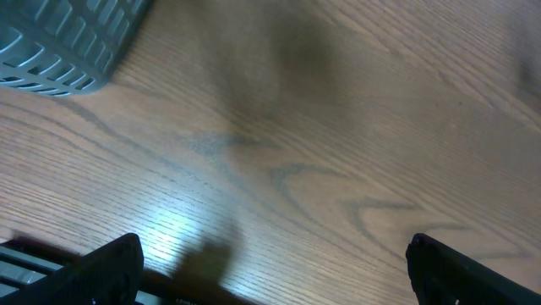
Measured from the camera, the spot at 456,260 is 0.073 metres away.
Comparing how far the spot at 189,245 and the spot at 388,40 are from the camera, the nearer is the spot at 189,245.
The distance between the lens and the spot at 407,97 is 0.378 metres.
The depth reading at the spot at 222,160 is 0.332 metres.
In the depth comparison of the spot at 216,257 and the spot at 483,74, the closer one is the spot at 216,257.
